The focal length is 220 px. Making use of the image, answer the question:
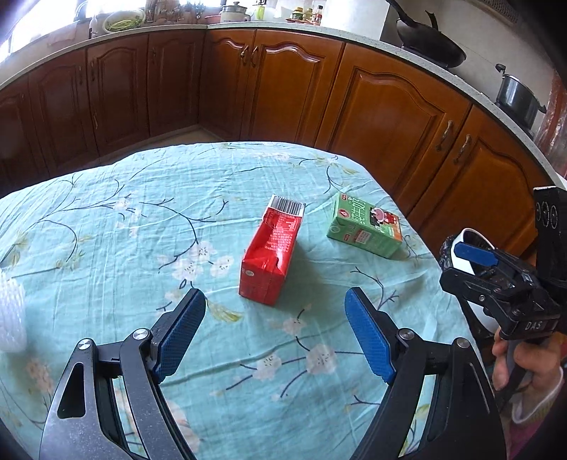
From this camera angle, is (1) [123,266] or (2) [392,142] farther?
(2) [392,142]

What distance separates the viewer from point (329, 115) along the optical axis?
2.245 feet

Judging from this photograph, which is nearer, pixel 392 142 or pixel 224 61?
pixel 392 142

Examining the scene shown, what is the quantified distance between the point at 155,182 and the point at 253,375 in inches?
9.15

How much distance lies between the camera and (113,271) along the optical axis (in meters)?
0.15

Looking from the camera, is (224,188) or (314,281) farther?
(224,188)

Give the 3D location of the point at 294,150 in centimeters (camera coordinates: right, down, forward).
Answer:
(3.7, -14.2, 35.6)

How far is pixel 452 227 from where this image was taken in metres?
0.54

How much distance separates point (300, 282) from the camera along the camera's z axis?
0.610ft

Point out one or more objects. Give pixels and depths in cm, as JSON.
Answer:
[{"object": "red carton", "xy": [271, 251], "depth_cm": 14.7}, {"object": "kitchen table", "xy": [106, 219], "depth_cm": 18.4}]

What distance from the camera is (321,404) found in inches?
4.63

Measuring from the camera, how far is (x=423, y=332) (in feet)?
0.53

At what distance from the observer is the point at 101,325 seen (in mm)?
119

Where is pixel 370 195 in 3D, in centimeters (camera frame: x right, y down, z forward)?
(14.2, -5.4, 29.4)

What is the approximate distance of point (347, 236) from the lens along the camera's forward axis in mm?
221

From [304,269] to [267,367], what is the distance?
0.09 meters

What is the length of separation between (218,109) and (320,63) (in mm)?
691

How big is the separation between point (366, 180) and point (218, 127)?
1107 millimetres
